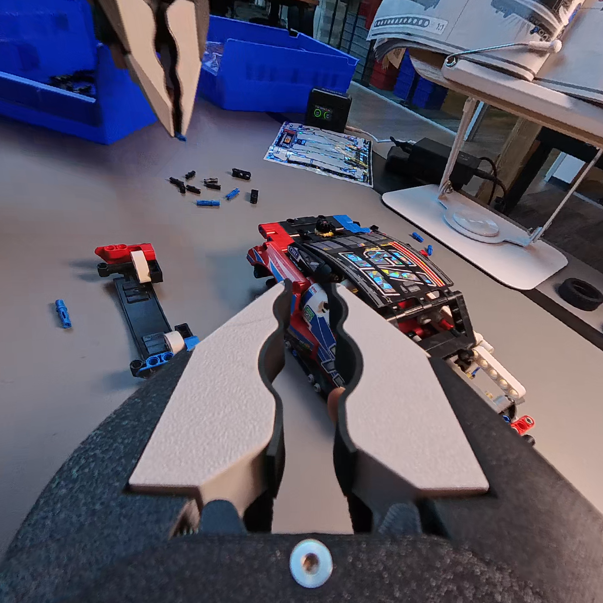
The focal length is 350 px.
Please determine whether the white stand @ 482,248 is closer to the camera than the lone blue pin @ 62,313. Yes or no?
No.
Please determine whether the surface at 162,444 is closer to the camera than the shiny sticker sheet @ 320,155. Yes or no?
Yes.
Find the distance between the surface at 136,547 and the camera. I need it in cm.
5.4cm.
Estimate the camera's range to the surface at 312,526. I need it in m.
0.171m.
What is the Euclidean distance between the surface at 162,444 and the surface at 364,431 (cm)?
4.1cm.
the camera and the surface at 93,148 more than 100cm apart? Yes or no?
No.
